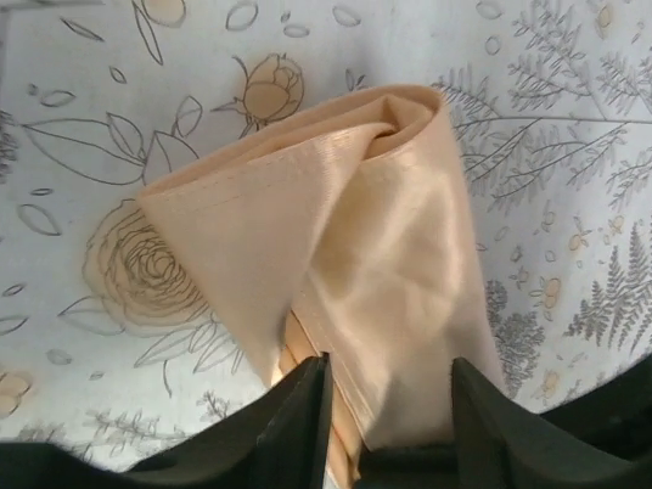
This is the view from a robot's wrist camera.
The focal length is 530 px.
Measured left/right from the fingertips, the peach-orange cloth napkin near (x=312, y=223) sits 0.7 in left.
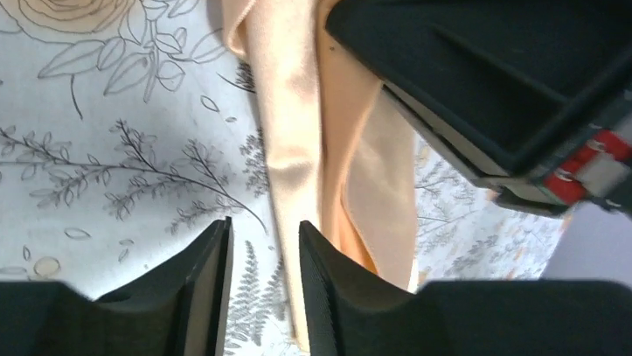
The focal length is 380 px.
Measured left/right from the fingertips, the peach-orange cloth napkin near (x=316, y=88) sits 0.8 in right.
